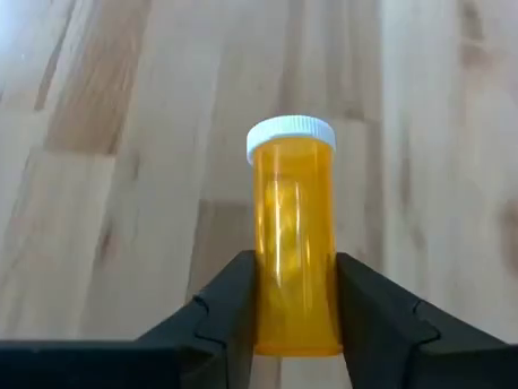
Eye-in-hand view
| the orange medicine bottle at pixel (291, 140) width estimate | 21 mm. |
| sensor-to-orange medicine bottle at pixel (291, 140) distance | 104 mm. |
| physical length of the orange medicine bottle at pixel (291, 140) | 64 mm. |
